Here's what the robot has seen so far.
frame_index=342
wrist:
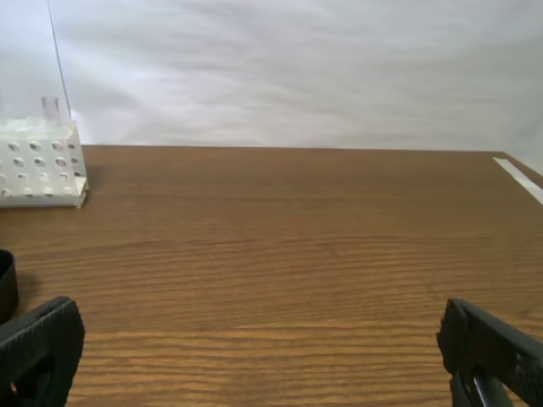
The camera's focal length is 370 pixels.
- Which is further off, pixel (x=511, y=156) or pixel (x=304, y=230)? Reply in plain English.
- Pixel (x=511, y=156) is farther.
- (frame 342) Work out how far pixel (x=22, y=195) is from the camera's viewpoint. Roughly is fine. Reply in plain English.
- Somewhere near 418 millimetres.
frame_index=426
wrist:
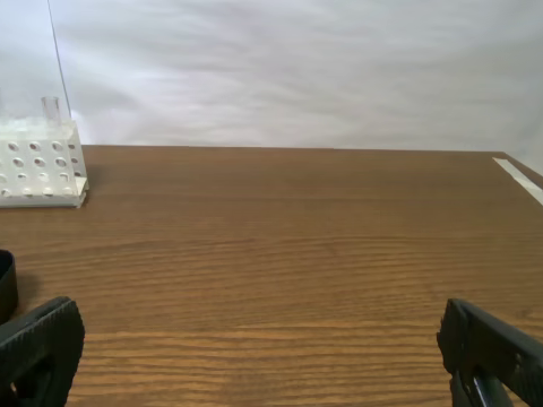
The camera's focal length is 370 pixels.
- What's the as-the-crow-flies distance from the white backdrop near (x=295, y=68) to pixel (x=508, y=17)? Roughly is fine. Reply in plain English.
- Best guess: 338 millimetres.
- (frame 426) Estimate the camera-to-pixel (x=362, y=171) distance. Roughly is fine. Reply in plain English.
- Pixel (x=362, y=171) sits about 592 millimetres away.
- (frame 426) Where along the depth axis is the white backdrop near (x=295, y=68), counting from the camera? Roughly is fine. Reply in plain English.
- It's about 576 millimetres away.
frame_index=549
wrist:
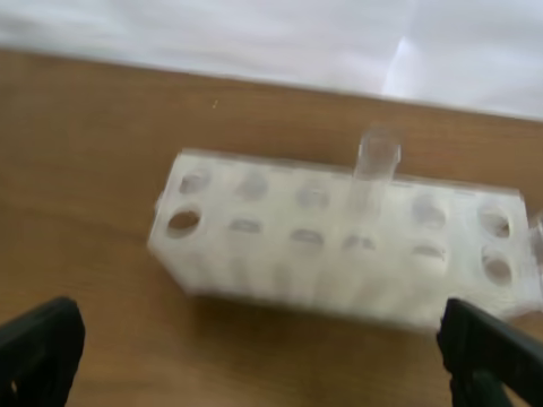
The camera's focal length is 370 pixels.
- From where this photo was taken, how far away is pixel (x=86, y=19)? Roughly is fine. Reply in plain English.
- Approximately 334 millimetres.
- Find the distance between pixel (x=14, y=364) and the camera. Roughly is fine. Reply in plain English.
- It's 71 millimetres away.
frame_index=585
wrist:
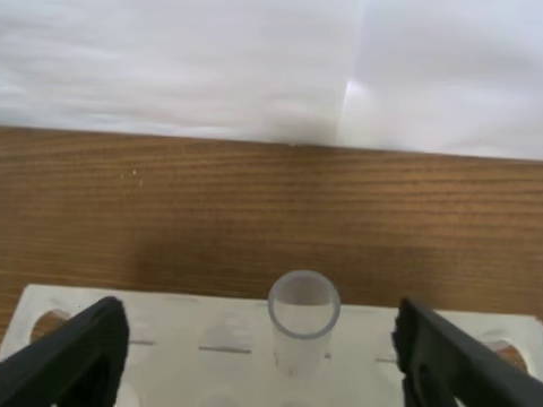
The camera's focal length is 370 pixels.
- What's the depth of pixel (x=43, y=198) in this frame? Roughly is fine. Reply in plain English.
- I'd estimate 269 millimetres.
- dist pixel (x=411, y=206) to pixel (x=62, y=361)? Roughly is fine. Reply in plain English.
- 232 millimetres or so.
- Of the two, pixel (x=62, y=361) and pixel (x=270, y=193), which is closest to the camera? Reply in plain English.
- Pretty sure it's pixel (x=62, y=361).
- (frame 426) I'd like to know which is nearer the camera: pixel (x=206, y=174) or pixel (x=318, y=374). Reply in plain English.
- Pixel (x=318, y=374), it seems.
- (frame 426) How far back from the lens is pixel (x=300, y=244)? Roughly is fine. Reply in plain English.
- Roughly 415 millimetres from the viewpoint.
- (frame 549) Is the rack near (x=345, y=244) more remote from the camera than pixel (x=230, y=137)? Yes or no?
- No
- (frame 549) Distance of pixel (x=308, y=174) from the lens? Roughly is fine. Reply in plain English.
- It's 194 millimetres away.
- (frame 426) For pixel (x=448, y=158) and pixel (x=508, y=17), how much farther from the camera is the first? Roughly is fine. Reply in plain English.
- Close to 91 millimetres.
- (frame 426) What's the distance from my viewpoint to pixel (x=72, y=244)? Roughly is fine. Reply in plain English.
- Roughly 380 millimetres.
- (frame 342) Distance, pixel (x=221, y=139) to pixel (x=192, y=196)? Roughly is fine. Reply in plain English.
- About 171 millimetres, straight-line.
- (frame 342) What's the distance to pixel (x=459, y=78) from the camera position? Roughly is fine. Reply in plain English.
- It's about 624 millimetres away.
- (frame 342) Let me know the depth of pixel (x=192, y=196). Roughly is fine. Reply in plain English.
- I'd say 482 millimetres.
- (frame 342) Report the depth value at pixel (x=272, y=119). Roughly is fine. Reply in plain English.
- It's 617 millimetres away.
